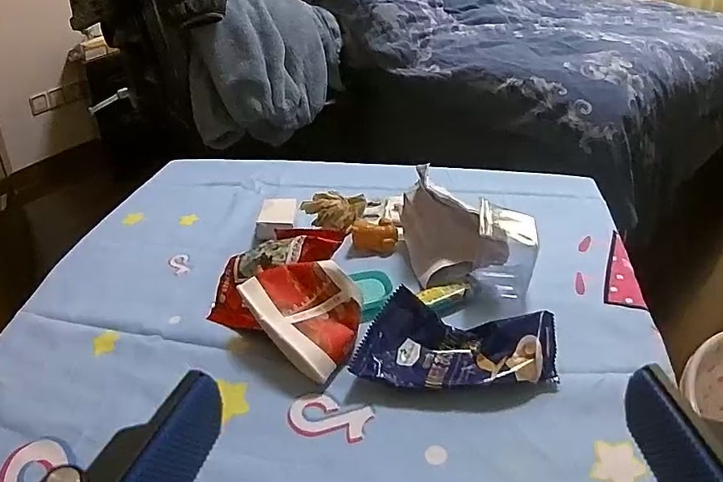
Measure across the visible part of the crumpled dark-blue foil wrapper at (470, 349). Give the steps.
Physical span: about 13.0 cm
Edges: (364, 331), (555, 364)
Apparent span = sqrt((555 - 364)^2 + (364 - 331)^2) = 194 px
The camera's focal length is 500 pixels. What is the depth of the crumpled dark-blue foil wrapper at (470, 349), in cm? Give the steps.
Depth = focal length * physical span / apparent span = 500 * 13.0 / 194 = 33.5 cm
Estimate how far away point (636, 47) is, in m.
0.875
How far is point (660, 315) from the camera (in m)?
1.085
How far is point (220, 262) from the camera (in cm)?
43.2
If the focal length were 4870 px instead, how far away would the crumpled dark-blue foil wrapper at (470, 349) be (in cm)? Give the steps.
Depth = focal length * physical span / apparent span = 4870 * 13.0 / 194 = 326.3 cm
